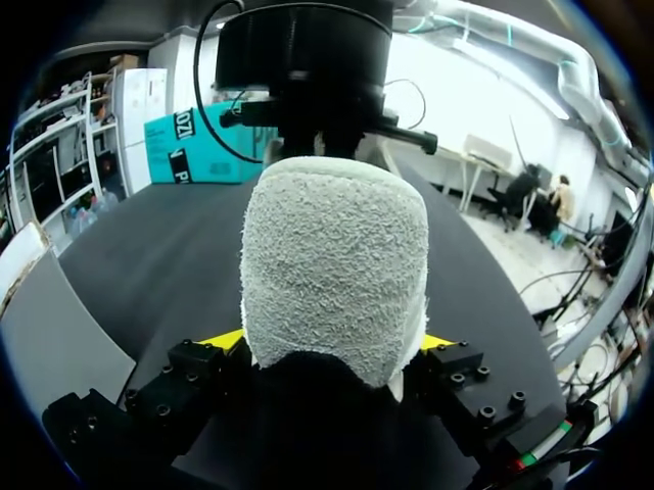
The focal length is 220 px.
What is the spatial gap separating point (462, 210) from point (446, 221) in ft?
9.12

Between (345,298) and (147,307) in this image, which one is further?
(147,307)

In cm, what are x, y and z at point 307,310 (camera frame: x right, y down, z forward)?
(-0.6, 1.8, 6.2)

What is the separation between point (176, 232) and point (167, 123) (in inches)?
11.28

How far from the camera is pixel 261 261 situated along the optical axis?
0.06m

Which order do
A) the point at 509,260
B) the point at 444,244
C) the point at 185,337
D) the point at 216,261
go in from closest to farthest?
the point at 185,337 → the point at 216,261 → the point at 444,244 → the point at 509,260

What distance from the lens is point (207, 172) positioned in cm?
35.2

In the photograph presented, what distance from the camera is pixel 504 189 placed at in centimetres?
252.8

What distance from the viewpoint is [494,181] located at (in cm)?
257.6

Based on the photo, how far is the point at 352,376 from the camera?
0.208 ft

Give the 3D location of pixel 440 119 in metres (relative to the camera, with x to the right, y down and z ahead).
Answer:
(1.653, -1.927, 2.416)

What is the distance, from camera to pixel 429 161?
2.79 m

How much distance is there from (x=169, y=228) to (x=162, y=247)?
47 mm

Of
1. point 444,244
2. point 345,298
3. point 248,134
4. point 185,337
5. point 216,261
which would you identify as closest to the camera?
point 345,298

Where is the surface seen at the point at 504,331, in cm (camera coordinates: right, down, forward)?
(16.5, 7.5, 14.2)

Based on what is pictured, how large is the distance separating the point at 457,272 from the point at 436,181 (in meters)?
3.35

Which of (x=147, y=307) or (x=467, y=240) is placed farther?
(x=467, y=240)

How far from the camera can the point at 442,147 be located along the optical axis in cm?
240.0

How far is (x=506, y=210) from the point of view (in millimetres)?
2344

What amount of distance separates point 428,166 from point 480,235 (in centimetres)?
138.8

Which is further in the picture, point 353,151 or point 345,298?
point 353,151

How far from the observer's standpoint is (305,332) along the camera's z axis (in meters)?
0.06

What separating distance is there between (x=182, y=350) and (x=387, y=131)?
156 millimetres
